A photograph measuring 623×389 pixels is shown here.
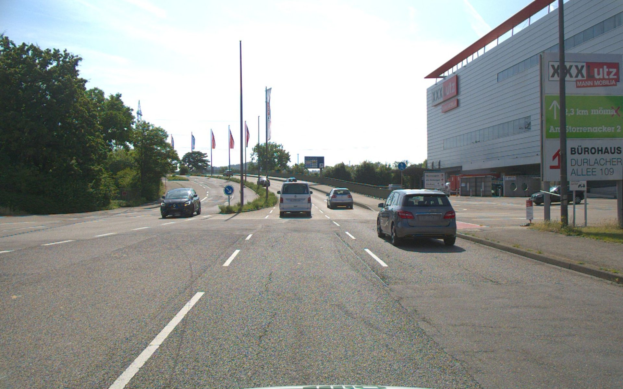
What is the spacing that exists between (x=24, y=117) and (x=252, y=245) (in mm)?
38143

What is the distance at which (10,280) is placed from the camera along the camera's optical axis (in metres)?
8.22

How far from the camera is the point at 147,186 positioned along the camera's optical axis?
65145 millimetres

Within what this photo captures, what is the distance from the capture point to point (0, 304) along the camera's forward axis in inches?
267

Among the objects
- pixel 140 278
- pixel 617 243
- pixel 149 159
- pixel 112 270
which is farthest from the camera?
pixel 149 159

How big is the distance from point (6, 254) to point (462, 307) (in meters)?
10.9

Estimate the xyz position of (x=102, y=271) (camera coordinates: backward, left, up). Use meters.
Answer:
(-9.56, 3.92, -1.40)

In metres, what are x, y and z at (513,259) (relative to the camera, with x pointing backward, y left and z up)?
(-11.48, -4.32, -1.42)

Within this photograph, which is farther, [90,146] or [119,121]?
[119,121]

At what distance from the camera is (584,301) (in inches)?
275

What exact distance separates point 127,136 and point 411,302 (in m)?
61.8

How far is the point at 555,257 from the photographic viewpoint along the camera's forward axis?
37.3ft

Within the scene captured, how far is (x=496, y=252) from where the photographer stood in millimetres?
12592

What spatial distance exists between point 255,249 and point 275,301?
6485 mm

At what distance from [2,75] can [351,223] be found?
35.5m

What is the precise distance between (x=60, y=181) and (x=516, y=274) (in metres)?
42.5

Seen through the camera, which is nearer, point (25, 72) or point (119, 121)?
point (25, 72)

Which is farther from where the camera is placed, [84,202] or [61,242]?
[84,202]

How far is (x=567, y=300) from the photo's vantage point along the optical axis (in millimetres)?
7013

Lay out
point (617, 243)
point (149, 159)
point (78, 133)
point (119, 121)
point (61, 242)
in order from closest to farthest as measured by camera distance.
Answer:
point (617, 243) → point (61, 242) → point (78, 133) → point (119, 121) → point (149, 159)

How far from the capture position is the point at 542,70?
18.1m

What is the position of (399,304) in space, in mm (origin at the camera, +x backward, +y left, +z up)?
(-6990, -1110, -1441)

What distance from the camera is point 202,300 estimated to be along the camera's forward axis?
7.11 meters
